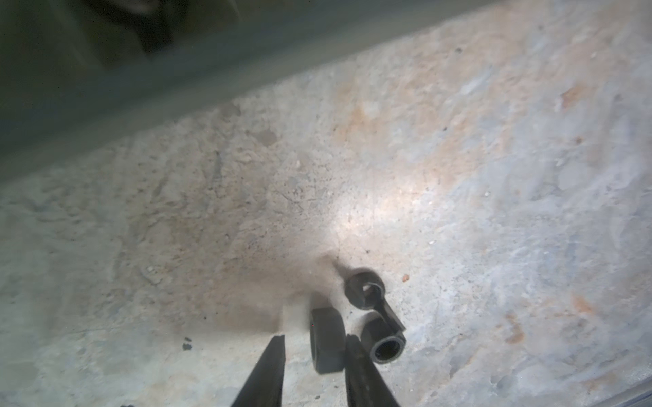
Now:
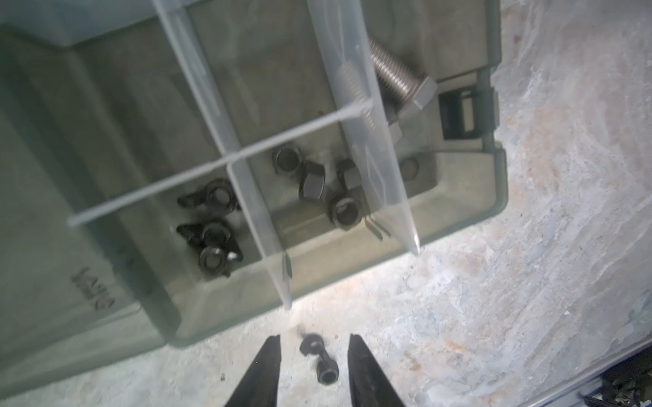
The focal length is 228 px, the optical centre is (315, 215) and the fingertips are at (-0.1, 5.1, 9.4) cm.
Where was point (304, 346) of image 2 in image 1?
[350, 288]
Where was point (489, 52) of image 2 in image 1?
out of view
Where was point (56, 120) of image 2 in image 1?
out of view
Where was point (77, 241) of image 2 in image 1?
out of view
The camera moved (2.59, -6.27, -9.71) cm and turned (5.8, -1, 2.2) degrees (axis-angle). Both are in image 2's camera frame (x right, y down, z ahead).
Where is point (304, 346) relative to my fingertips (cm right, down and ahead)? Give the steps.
Match in image 1: (350, 288)
Lens distortion: small
With the camera's turn undone = (350, 288) rotated by (-5.8, 1, -2.2) degrees = (359, 313)
Disparity in x = 359 - 304 = 55 px
Pixels from centre = 359 - 315 = 44 px
Depth = (focal length * move right - pixels from centre * move ahead) / disparity = (228 * 2.59 - 44 * (-9.71)) / 55 = (590.52 - (-427.24)) / 55 = 1017.76 / 55 = 18.5 cm
Right of the camera ≈ -0.9 cm
Down from the camera ≈ 9.9 cm
From the fingertips = (right, down, depth) - fingertips = (-0.9, 9.9, 18.5) - (-0.1, 5.1, 9.4) = (-0.8, 4.8, 9.1) cm
If I closed now, would that point be between the fingertips? no
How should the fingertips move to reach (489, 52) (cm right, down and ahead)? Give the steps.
Match in image 1: out of view, so can't triangulate
Estimated depth ≈ 10.3 cm
Right of the camera ≈ 7.9 cm
Down from the camera ≈ -6.9 cm
From the fingertips = (right, down, depth) - fingertips = (7.9, -6.9, 10.3) - (-0.1, 5.1, 9.4) = (8.0, -12.0, 0.9) cm
If I closed now, would that point be between the fingertips? no
